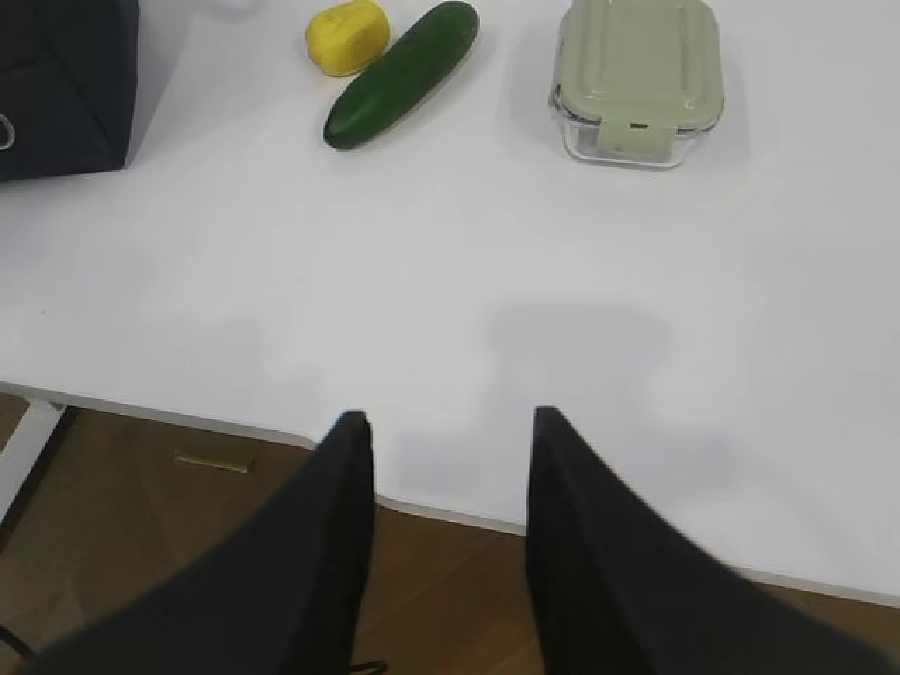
If I'm looking through this camera, how far away is the cucumber at (423, 56)? Measure in m. No need to be exact. Answer: 0.49
Quick check: fingertips to the pale green lunch box lid at (639, 59), along the approach axis, how far? Measure in m. No need to be exact. Answer: 0.37
What is the lateral distance, with direction, from the gripper tips to the pale green lunch box lid at (639, 59)? Measure in m. No need to be exact. Answer: right by 0.13
Am I supposed to move up or down in my camera frame to point at the pale green lunch box lid at (639, 59)? Answer: up
